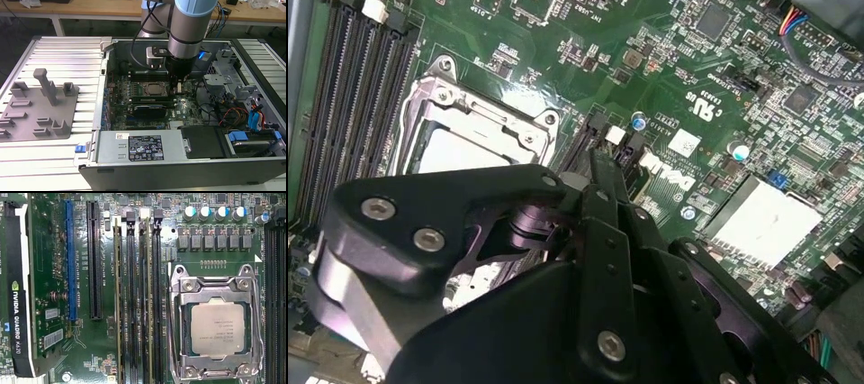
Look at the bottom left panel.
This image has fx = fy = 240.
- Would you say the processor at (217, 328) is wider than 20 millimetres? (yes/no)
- Yes.
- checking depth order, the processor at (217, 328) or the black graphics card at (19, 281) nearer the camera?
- The black graphics card.
